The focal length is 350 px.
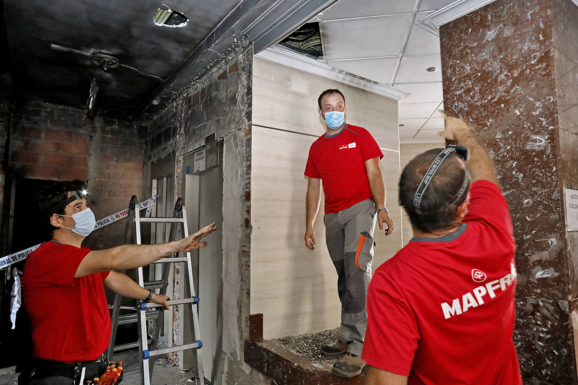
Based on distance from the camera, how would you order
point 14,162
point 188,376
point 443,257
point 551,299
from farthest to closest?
1. point 14,162
2. point 188,376
3. point 551,299
4. point 443,257

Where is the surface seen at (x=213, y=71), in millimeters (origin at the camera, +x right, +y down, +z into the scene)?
(-651, -1041, 2991)

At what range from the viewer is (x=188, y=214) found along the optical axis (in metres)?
3.41

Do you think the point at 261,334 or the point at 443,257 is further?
the point at 261,334

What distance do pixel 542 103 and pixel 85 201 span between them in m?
2.39

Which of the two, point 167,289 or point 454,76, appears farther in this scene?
point 167,289

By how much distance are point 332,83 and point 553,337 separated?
2.22 m

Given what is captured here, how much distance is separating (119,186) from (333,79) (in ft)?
9.83

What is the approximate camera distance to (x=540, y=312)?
1.65 meters

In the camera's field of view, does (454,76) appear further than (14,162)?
No

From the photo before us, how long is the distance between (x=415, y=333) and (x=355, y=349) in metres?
1.13

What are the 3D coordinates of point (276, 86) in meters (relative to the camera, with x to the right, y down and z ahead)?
(-0.10, -0.79, 2.58)

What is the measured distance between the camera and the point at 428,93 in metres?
3.47

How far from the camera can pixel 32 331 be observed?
1.62 m

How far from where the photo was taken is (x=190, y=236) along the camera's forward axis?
156 centimetres

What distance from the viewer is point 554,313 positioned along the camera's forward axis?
1.61 meters

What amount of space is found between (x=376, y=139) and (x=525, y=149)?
1.52 metres

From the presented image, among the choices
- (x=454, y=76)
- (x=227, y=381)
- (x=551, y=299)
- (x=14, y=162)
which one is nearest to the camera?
(x=551, y=299)

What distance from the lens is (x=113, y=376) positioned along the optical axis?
5.46 ft

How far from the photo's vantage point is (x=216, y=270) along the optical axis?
301 cm

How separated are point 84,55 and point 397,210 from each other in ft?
10.1

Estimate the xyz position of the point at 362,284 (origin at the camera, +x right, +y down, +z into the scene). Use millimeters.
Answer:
(395, 496, 1873)

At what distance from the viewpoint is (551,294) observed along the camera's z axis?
5.33ft
